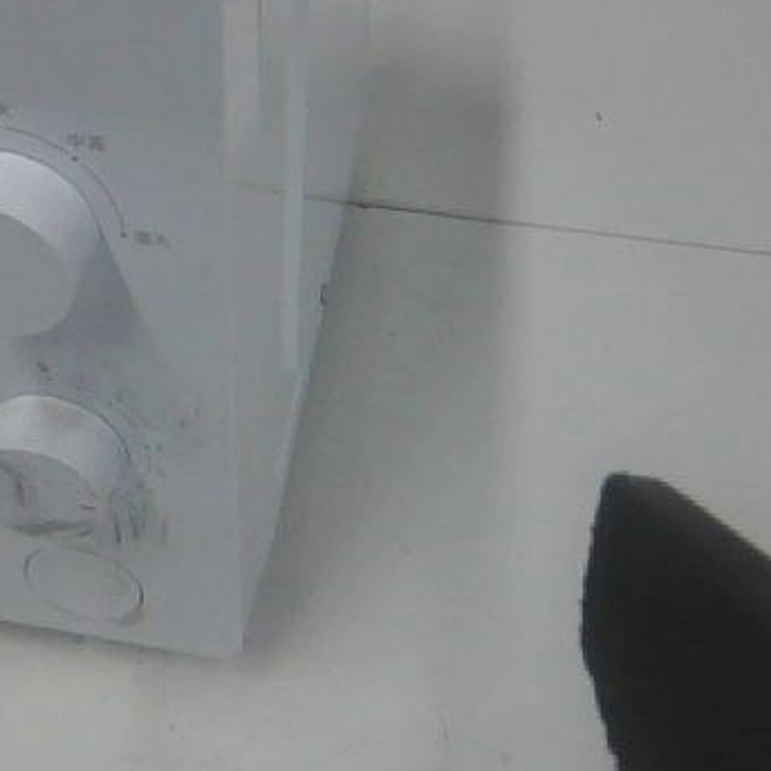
1. What's the approach-axis offset to the knob at (1, 236) from the fingertips? Measure in millimetres. Number only.
109
2. Find the gripper displacement, left-right and up-down in the camera view, that aligns it with the round button at (77, 579). Measure in millimetres. Number only. Count left and down as positive.
[+54, +131]
3. Find the left/right offset of the knob at (1, 236) relative to the tips of the gripper. Measure in millimetres. Number only. Count left as positive.
+52
